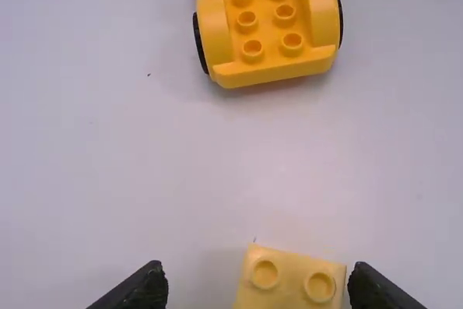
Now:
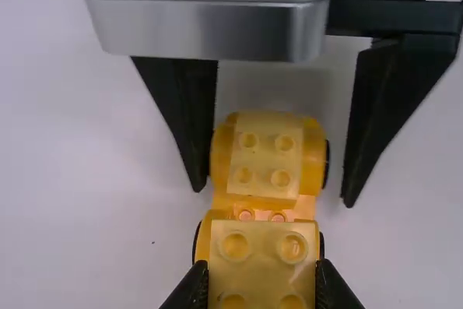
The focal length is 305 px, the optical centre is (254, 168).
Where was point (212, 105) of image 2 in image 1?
out of view
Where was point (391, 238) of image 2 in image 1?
[404, 15]
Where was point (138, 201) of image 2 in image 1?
[125, 48]
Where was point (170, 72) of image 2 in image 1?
out of view
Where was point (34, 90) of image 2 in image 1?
out of view
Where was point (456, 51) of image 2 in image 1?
moved
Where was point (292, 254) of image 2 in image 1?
moved
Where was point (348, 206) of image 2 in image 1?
moved
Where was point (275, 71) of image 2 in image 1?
out of view
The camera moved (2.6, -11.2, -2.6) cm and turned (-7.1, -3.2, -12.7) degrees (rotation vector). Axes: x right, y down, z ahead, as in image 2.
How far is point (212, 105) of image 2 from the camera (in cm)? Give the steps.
Same point in image 1: out of view, so can't triangulate
Estimated depth ≈ 16.0 cm
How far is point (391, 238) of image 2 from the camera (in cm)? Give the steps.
Same point in image 1: (404, 15)
Lens distortion: small
With the camera's turn undone = (404, 15) rotated by (7.1, 3.2, 12.7) degrees = (475, 2)
Shift in y = 2 - 238 = -236 px
Pixels from centre = 2 - 168 = -166 px
Depth = (focal length · move down - pixels from centre · move ahead) / shift = (305 · (-11.2) - (-166) · (-2.6)) / (-236) = (-3416 - 431.6) / (-236) = -3847.6 / (-236) = 16.3 cm
